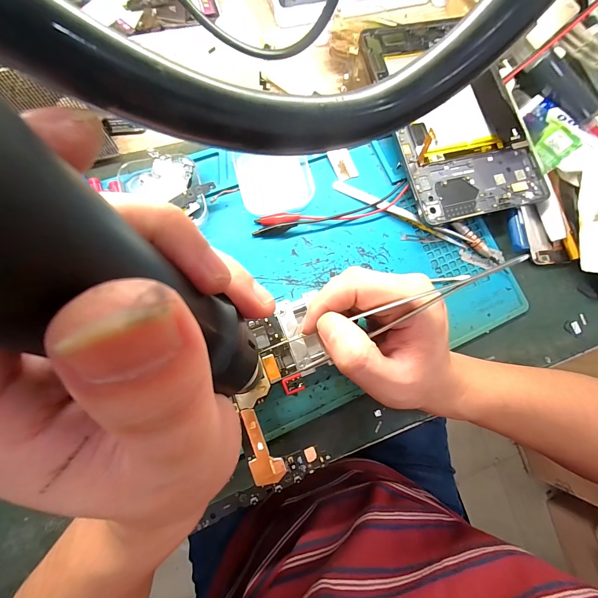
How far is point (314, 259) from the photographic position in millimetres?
260

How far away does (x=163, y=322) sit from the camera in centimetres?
4.1

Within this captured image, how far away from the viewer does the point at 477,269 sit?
274 millimetres

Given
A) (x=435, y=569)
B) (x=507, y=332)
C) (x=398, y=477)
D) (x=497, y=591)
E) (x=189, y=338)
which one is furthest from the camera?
(x=398, y=477)

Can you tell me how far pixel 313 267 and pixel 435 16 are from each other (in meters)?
0.33

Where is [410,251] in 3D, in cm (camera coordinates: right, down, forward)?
(10.3, -4.4, 27.1)

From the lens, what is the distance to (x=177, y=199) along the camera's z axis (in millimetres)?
233

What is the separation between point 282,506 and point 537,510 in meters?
1.13

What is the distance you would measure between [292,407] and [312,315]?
0.10m

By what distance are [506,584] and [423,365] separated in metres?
0.18

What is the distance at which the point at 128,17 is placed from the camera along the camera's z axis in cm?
27.6

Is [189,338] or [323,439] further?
[323,439]

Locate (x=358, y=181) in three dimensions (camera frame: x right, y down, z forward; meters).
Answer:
(0.056, -0.110, 0.275)

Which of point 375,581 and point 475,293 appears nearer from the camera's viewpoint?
point 375,581

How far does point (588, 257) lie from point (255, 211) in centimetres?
30.5

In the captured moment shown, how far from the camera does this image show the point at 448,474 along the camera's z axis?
0.46m

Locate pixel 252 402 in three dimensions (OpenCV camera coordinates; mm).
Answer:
(-33, 73, 207)

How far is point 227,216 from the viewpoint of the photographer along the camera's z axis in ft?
0.84

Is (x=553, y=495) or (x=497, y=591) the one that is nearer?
(x=497, y=591)

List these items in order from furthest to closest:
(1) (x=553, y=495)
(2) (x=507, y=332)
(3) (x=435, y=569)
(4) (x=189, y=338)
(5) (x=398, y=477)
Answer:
(1) (x=553, y=495)
(5) (x=398, y=477)
(2) (x=507, y=332)
(3) (x=435, y=569)
(4) (x=189, y=338)

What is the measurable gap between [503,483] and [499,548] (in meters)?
1.01

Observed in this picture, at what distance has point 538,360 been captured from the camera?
26.7 centimetres

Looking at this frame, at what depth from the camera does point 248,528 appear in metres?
0.35
